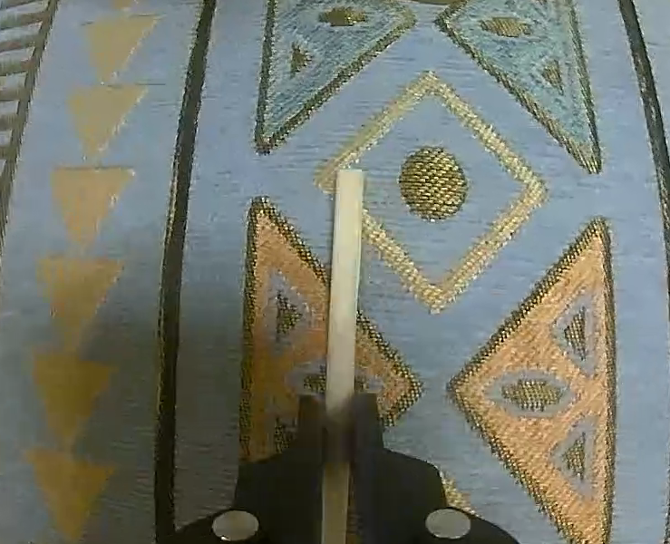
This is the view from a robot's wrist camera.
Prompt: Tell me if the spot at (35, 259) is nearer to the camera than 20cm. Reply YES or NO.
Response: YES.

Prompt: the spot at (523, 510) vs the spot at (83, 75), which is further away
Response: The spot at (83, 75).

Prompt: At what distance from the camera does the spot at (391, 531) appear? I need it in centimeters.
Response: 7.9cm.

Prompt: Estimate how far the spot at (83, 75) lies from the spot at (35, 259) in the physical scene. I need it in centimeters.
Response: 6.1cm.

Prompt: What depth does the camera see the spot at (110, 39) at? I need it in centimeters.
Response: 16.2cm.

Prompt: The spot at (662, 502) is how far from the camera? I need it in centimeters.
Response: 11.9cm.

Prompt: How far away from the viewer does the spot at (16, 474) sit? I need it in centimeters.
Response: 13.6cm.

